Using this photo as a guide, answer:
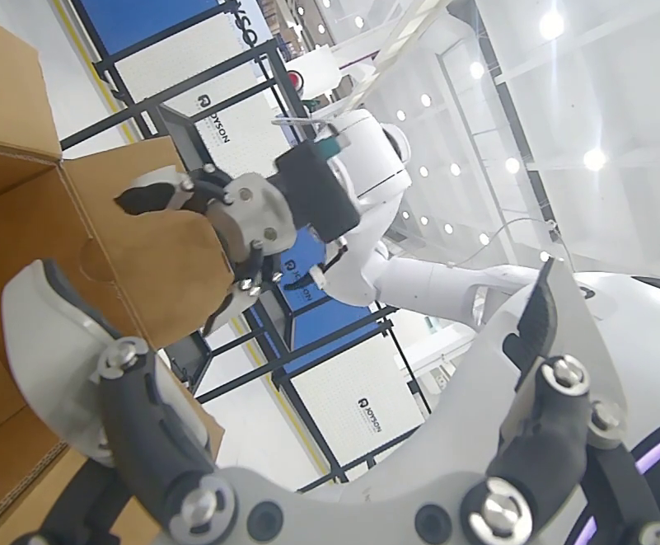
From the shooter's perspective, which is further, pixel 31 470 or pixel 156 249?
pixel 156 249

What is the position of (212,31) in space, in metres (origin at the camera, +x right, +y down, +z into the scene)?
(-0.882, -1.786, 2.818)

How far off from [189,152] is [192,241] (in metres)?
0.753

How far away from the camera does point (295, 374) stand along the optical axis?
3478mm

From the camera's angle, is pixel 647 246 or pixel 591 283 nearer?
pixel 591 283

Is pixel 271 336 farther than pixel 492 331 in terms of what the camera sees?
Yes

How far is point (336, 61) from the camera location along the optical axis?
544.5 cm

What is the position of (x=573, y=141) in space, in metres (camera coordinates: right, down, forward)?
(2.763, -1.476, 4.182)

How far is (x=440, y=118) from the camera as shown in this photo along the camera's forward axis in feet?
18.686

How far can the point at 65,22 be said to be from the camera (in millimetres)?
2549

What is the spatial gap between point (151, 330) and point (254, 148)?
2.796m

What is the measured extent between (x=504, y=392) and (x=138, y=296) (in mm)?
397

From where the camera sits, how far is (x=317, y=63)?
5.384 m

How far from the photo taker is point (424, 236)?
6698 millimetres

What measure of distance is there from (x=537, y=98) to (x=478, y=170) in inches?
51.15

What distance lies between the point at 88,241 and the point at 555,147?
5188 millimetres

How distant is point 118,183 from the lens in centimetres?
44.3

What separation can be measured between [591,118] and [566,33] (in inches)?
35.61

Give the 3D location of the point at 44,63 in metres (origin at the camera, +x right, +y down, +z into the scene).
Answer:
(-1.580, -1.148, 2.089)

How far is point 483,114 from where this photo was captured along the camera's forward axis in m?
5.095

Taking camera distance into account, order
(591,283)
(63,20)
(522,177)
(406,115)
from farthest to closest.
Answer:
(406,115), (522,177), (63,20), (591,283)

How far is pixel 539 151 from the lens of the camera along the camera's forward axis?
4689 mm

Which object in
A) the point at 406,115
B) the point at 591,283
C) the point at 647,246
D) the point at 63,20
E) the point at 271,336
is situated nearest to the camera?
the point at 591,283
